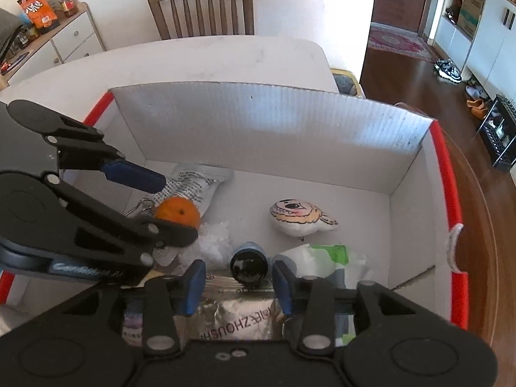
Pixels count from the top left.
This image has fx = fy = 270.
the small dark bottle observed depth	160 millimetres
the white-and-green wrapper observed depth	169 millimetres
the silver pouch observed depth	148 millimetres
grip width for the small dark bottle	25 millimetres
